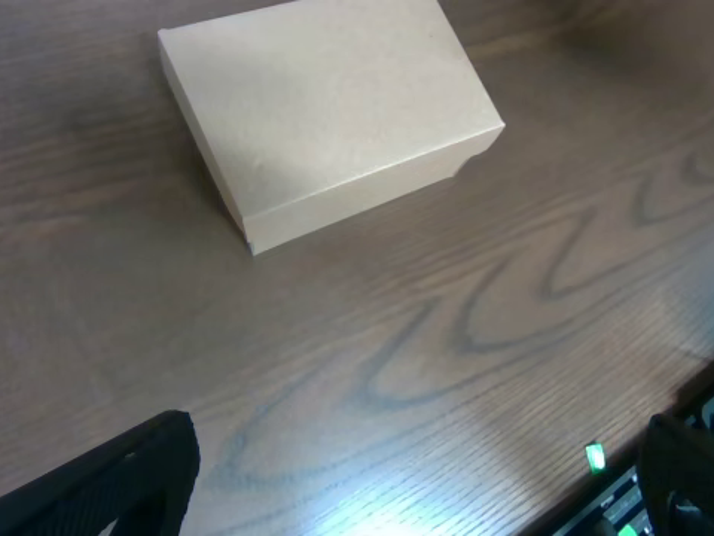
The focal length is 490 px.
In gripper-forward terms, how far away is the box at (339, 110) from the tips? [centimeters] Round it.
26 cm
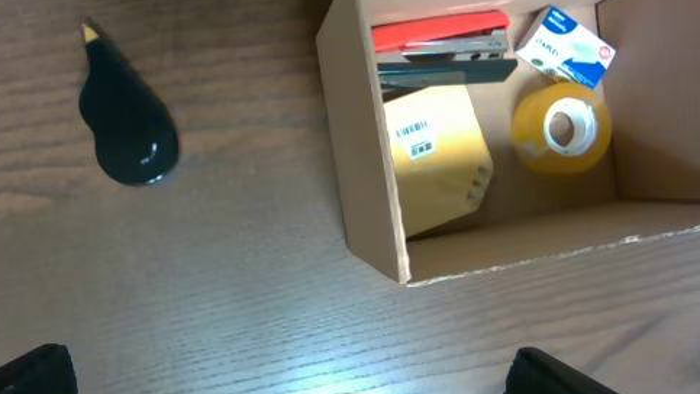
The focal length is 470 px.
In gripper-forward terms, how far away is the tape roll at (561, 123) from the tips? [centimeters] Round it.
22 cm
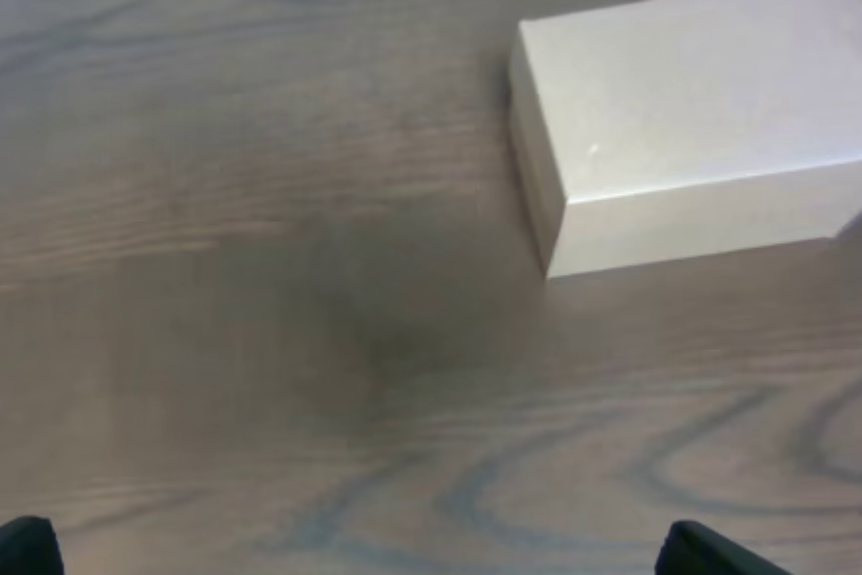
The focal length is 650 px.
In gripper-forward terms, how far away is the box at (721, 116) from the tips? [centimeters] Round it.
30 cm
